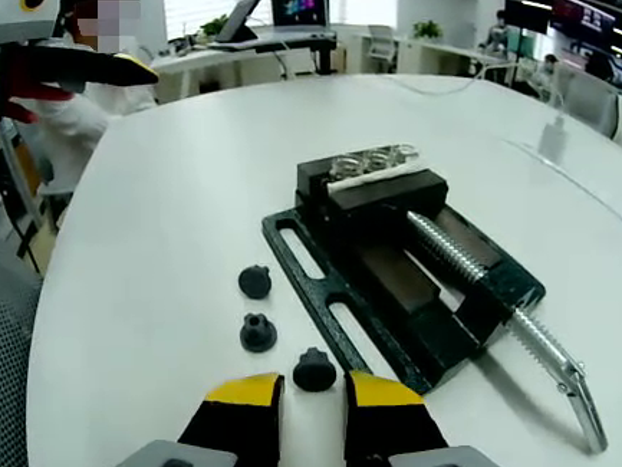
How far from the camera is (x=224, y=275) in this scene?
178 mm

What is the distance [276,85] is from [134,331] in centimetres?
60.2

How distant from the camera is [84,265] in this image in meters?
0.18

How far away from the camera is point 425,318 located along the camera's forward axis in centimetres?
12.4

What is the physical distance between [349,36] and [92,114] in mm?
4277

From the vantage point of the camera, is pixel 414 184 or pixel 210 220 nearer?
pixel 414 184

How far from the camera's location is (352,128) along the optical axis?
14.90 inches

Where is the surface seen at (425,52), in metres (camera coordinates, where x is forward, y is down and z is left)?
(3.053, -2.200, -1.411)

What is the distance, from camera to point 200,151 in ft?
1.07

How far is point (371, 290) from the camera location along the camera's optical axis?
5.80 inches

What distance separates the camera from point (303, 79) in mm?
652

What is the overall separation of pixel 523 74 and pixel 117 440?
4.45 metres

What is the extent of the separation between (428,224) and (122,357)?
7.01 inches

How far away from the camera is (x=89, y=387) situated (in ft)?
0.36

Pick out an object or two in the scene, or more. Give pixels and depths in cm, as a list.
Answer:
- end stopper (312, 368): 11.8 cm

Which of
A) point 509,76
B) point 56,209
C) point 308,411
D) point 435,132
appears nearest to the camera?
point 308,411

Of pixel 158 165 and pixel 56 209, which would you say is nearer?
pixel 158 165

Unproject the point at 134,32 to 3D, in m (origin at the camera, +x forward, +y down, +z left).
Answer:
(2.876, -2.665, 2.332)
